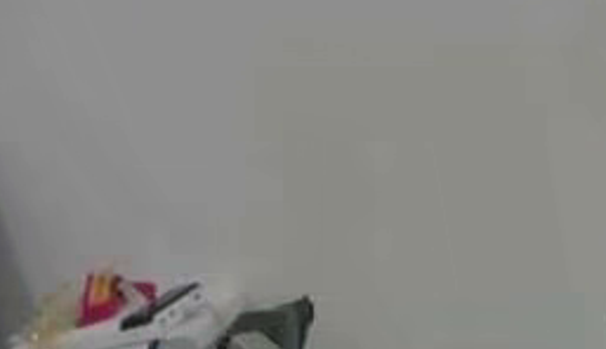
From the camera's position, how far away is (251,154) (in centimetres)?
73.7

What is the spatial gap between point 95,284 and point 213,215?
4.78 inches

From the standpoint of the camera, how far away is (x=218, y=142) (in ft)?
2.45

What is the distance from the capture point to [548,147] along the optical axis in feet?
2.13

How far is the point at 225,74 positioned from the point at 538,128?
0.29m

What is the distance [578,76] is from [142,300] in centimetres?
43.7

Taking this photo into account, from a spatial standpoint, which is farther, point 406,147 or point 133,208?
point 133,208

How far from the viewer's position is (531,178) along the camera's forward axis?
0.66 m

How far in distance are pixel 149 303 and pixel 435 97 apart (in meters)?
0.32

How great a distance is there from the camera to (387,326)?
720 mm

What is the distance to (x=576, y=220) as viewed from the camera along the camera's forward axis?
25.66 inches

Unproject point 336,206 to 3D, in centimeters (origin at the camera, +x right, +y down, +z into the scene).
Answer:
(3.3, 2.8, 71.9)

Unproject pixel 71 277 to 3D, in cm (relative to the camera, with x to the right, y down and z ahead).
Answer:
(-22.0, 9.9, 81.4)

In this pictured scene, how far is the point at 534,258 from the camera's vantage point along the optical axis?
0.67 m

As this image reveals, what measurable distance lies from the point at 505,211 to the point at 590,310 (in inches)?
4.52

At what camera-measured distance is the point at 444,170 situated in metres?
0.68

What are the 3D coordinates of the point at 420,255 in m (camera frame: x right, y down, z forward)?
(0.108, 0.073, 0.700)

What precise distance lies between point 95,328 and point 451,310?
31.0 cm

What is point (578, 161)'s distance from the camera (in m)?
0.64

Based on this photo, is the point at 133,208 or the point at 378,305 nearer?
the point at 378,305
